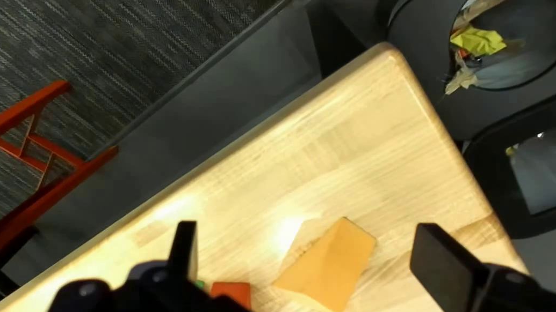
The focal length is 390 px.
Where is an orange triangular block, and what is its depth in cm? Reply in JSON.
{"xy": [320, 276], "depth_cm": 31.8}
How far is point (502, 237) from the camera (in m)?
0.323
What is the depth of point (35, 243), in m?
1.761
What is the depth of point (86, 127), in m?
1.437
